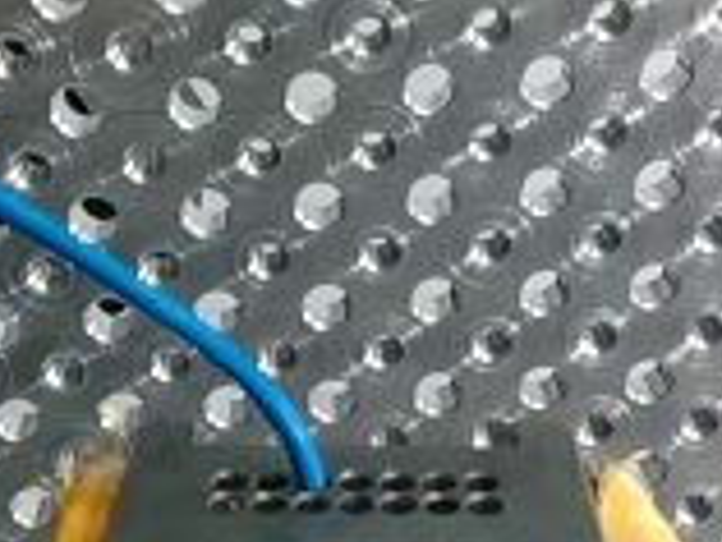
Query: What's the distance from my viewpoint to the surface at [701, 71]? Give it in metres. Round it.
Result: 0.24 m
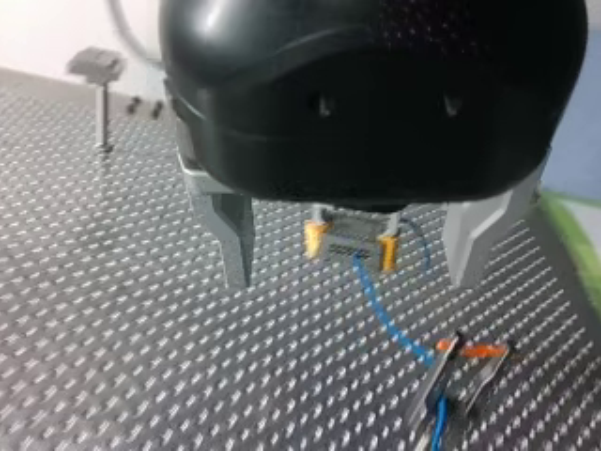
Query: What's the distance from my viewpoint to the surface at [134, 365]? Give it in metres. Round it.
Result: 0.41 m
